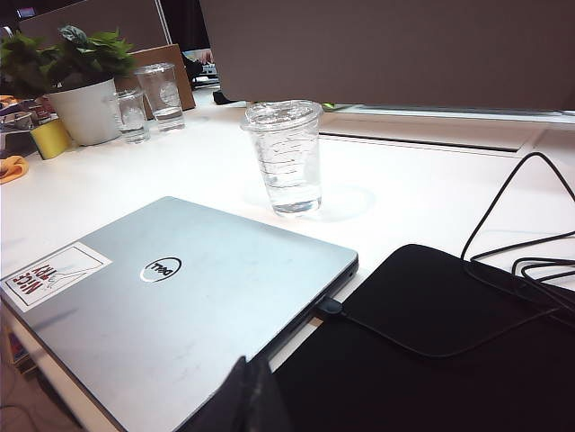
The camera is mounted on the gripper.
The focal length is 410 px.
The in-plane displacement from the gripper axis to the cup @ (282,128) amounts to 0.9 cm to the left and 6.7 cm down.
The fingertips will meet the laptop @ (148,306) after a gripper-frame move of 12.0 cm to the left, 17.1 cm down and 19.6 cm forward.
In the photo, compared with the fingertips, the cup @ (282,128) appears higher.
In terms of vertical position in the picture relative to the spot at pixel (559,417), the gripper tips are further up.
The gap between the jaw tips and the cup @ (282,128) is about 36.2 cm.
